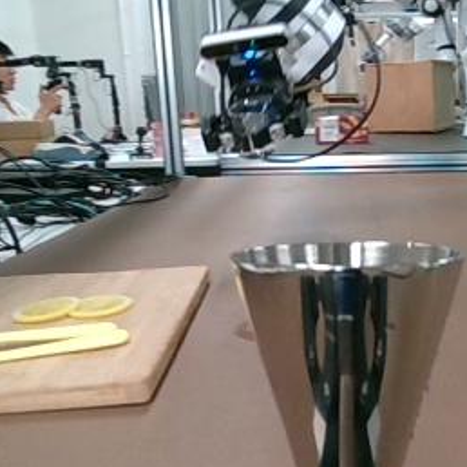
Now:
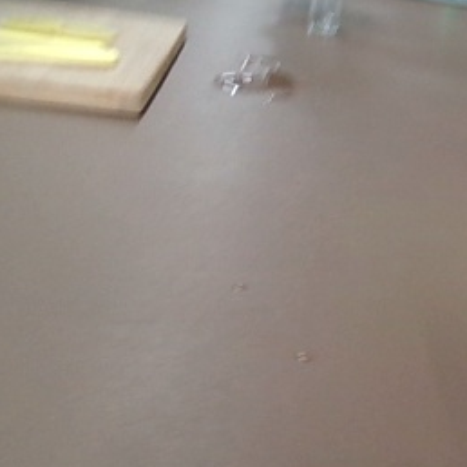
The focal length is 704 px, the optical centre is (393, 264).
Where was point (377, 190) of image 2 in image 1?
[414, 458]
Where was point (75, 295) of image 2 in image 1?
out of view
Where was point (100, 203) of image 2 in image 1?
out of view
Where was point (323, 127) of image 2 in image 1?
hidden
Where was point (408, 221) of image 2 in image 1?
out of view
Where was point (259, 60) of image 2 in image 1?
hidden
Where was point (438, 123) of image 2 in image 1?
out of view
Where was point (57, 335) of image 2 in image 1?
out of view
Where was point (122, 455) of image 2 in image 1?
out of view
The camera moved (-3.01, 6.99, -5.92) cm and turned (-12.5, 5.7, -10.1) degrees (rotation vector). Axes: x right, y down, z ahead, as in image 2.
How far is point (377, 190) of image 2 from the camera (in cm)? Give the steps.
In image 1: (414, 458)
Lens distortion: small
Corrected for the turn = (414, 458) rotated by (12.5, -5.7, 10.1) degrees = (324, 295)
Disparity in y = 295 − 190 = 105 px
Pixels from centre = 295 − 264 = 31 px
Depth = (focal length × move down − pixels from centre × move ahead) / disparity = (704 × 6.99 − 31 × (-5.92)) / 105 = (4920.96 − (-183.52)) / 105 = 5104.48 / 105 = 48.6 cm
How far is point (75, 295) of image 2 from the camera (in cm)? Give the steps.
In image 1: out of view, so can't triangulate
Depth by eye ≈ 30.4 cm
